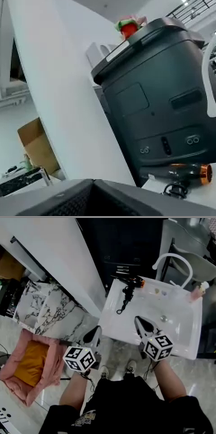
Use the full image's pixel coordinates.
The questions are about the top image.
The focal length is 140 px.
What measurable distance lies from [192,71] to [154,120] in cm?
25.4

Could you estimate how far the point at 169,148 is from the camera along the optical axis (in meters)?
0.571

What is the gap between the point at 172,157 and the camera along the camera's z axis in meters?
0.569

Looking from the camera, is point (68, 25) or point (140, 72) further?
point (68, 25)

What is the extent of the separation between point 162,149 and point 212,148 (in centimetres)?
21.2

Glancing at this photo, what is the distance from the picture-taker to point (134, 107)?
64.5 cm

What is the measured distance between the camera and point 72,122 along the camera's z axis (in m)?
0.599

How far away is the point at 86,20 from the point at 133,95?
265.8 cm

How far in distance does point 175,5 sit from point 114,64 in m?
6.267

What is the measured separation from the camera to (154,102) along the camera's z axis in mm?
577

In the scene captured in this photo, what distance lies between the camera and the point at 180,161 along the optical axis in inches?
21.67

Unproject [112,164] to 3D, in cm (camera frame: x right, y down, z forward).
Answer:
(2.2, 27.6, 63.9)

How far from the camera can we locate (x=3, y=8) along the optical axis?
114.6cm

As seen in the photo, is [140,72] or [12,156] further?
[12,156]

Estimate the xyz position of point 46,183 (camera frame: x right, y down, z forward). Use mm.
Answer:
(-438, 545, 844)

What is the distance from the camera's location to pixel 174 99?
0.521m

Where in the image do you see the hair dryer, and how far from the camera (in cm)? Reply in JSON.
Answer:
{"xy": [191, 173], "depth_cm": 31.9}

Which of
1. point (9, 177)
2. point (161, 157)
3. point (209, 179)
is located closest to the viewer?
point (209, 179)
